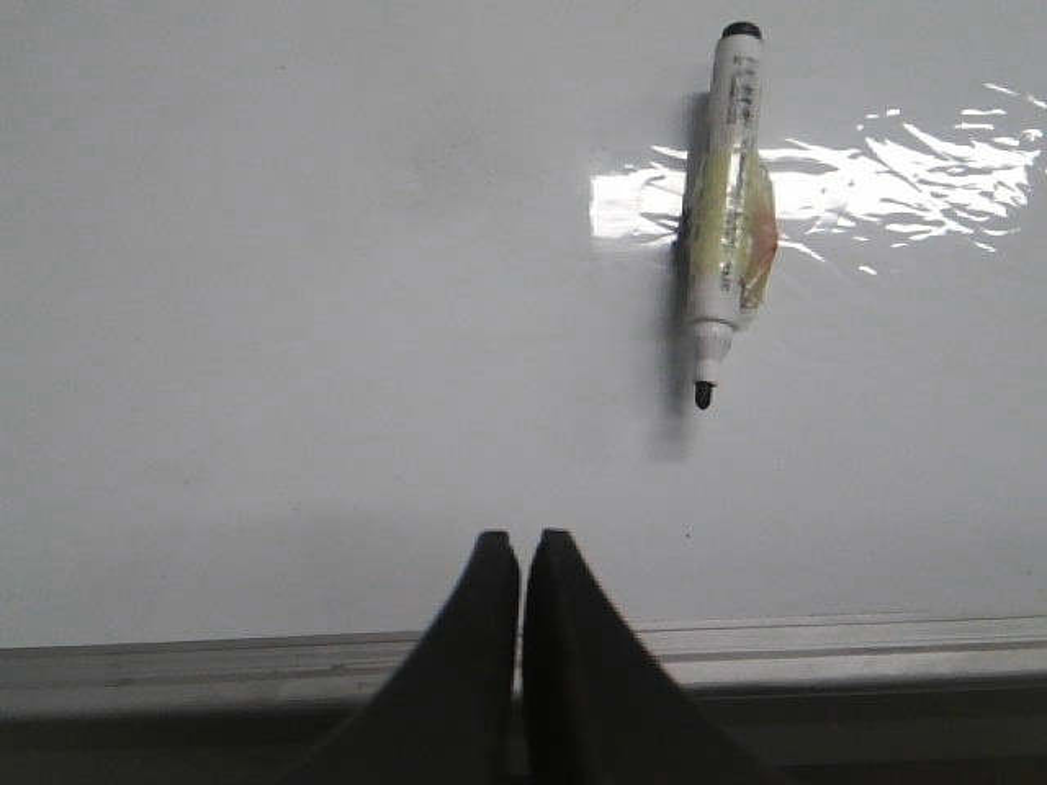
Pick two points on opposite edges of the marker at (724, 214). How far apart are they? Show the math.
Actual span ≈ 1.9 cm
Edge pixels: (691, 210), (752, 219)
Span in the image = √((752 − 691)² + (219 − 210)²) = 62 px
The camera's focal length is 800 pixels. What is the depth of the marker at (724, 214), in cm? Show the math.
Depth = focal length × actual span ÷ span in the image = 800 × 1.9 ÷ 62 = 24.5 cm
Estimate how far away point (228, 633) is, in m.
0.233
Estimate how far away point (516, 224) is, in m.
0.273
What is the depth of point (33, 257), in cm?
27.0
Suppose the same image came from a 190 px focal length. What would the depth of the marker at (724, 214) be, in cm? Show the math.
Depth = focal length × actual span ÷ span in the image = 190 × 1.9 ÷ 62 = 5.8 cm
